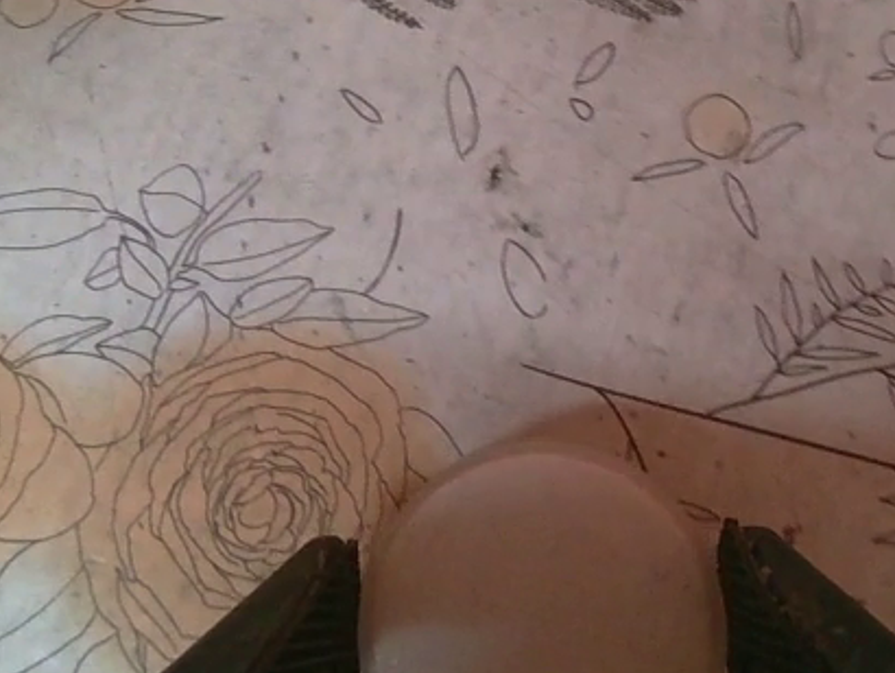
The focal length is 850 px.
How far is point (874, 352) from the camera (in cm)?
10.9
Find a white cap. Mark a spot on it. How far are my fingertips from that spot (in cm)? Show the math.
Where the fingertips would meet: pixel (540, 574), depth ≈ 9.6 cm
White cap: pixel (542, 632), depth ≈ 9.1 cm
Ahead = object depth - fingertip depth = 9.1 - 9.6 = -0.5 cm
Right of the fingertips ≈ 0.0 cm
Down from the fingertips ≈ 0.5 cm
Total distance = √(ahead² + right² + down²) = √((-0.5)² + 0.0² + 0.5²) = 0.7 cm
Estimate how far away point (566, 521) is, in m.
0.094
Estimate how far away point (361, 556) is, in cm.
10.2
